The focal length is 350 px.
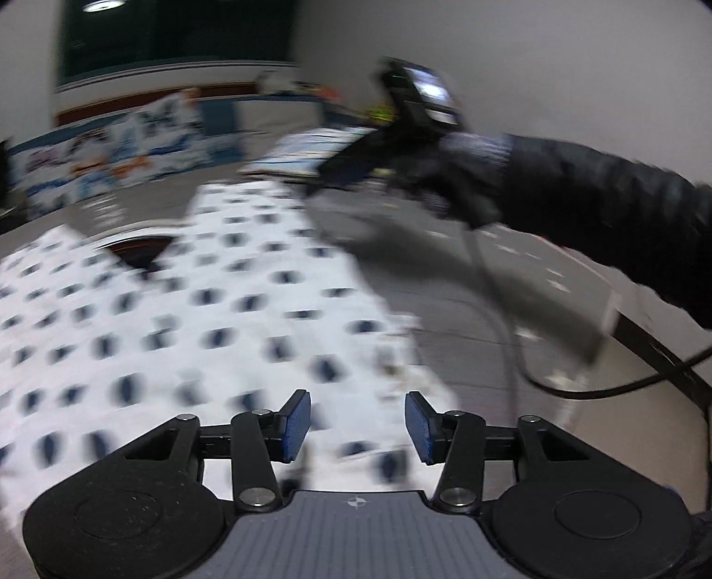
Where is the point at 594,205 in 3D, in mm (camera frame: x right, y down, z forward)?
(204, -77, 239)

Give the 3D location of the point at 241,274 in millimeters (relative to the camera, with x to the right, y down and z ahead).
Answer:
(-103, -14, 298)

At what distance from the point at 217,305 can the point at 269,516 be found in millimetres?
229

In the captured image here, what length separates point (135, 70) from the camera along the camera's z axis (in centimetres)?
174.9

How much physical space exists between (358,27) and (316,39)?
1.709ft

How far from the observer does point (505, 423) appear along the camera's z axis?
21.3 centimetres

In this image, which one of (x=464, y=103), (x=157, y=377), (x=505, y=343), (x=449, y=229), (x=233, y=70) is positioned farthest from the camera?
(x=233, y=70)

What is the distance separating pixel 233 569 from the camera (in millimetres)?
39

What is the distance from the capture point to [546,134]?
4.697 feet

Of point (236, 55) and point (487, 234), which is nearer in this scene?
point (487, 234)

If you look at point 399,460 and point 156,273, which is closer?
point 399,460

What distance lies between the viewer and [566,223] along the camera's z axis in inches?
10.39

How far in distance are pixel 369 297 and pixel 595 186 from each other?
0.749ft

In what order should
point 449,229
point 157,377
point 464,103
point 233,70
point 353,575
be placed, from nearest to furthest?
1. point 353,575
2. point 157,377
3. point 449,229
4. point 464,103
5. point 233,70

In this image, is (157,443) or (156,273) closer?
(157,443)

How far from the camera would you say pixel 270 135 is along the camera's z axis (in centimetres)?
196.7

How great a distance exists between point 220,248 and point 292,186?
9.32 inches

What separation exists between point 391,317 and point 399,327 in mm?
13

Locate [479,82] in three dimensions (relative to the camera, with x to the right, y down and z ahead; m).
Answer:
(0.683, -1.178, 1.596)

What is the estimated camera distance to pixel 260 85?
2064 mm

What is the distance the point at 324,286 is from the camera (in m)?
0.29

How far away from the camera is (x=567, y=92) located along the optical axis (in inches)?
49.25

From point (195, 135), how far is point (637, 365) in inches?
106.86
